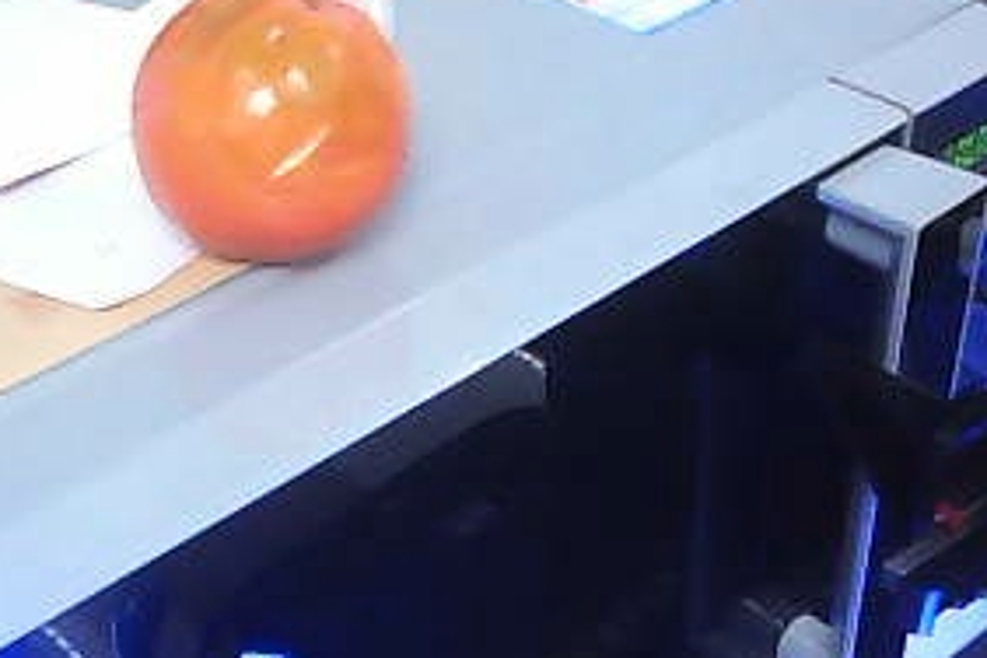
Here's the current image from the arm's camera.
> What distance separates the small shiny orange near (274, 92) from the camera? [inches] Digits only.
16.0
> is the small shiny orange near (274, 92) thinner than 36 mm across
No
